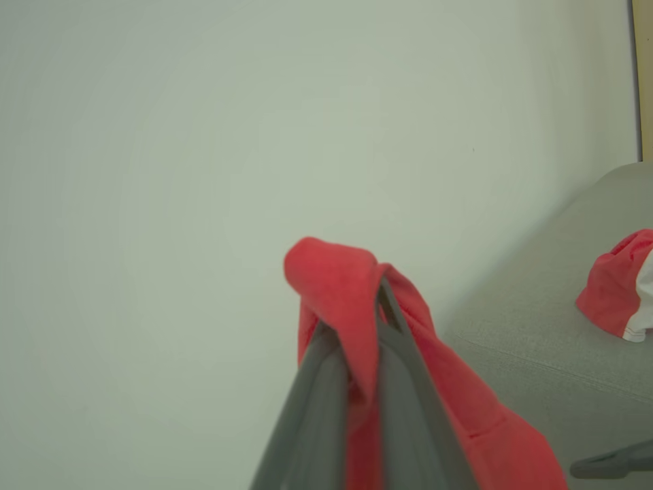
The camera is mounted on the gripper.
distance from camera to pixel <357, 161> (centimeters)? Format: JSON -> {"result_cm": 60}
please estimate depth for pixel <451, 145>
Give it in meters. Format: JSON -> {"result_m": 0.72}
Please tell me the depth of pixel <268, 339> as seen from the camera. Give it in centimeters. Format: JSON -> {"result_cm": 55}
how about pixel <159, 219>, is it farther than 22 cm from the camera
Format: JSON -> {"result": true}
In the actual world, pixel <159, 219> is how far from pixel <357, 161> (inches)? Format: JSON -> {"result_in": 13}
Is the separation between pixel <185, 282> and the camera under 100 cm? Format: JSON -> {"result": true}
